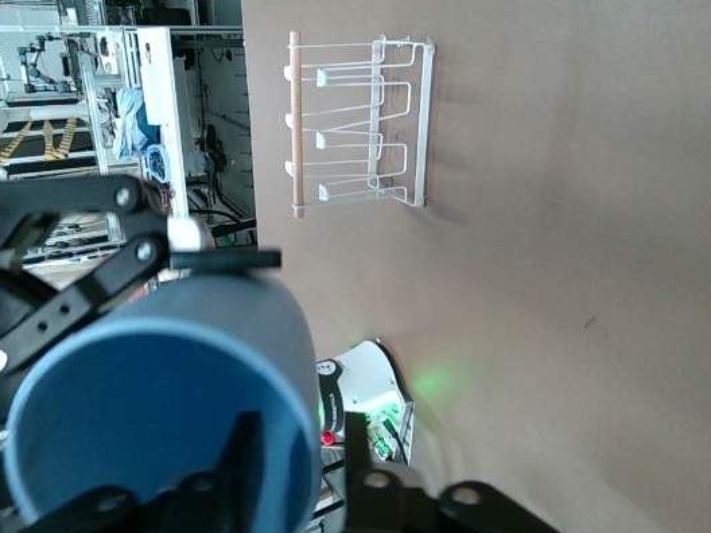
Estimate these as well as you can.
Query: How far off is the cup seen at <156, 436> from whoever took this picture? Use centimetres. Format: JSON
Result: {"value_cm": 17.3}
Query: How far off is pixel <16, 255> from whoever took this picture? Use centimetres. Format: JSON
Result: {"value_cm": 18.9}
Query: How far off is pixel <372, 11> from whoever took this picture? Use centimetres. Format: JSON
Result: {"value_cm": 77.6}
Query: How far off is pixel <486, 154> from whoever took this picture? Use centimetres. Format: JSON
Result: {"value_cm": 64.2}
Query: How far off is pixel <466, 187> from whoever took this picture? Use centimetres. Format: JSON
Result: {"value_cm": 68.7}
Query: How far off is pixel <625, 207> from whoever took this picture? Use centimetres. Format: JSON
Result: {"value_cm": 50.3}
